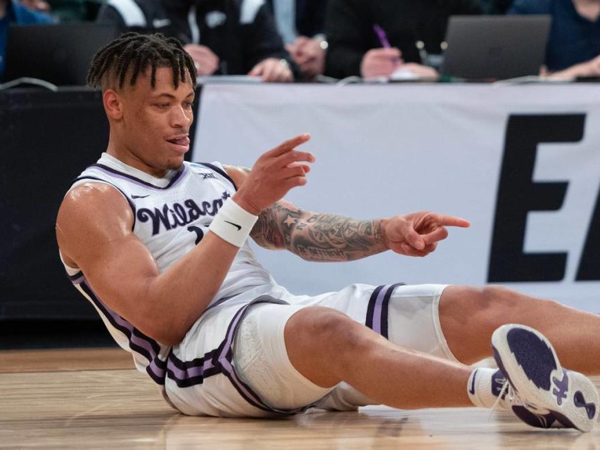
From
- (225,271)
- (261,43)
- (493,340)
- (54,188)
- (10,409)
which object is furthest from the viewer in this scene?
(261,43)

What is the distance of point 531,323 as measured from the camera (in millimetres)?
4802

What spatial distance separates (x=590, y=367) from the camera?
15.6 ft

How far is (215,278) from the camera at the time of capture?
15.5 feet

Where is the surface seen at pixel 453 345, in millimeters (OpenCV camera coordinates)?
(385, 304, 4947)

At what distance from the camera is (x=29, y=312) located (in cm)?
848

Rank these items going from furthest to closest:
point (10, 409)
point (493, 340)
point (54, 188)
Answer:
1. point (54, 188)
2. point (10, 409)
3. point (493, 340)

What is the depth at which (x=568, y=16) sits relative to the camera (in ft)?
36.4

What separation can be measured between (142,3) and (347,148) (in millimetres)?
2219

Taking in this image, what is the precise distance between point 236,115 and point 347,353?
14.3 feet

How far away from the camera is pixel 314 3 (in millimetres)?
12695

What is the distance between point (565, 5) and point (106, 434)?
6.97 metres

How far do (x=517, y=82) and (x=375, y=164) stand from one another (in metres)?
0.74

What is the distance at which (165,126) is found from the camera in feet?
17.4

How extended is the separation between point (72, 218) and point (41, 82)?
11.9 ft

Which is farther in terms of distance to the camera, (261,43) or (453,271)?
(261,43)

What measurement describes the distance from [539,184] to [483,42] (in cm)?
76

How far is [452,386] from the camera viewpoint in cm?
412

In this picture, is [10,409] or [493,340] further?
[10,409]

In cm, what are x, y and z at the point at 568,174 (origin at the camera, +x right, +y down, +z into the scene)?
(121, -23, 885)

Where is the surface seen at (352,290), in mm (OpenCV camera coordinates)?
(139, 171, 5179)

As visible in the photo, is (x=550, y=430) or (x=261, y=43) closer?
(x=550, y=430)

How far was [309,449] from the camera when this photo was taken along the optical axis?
4105 millimetres
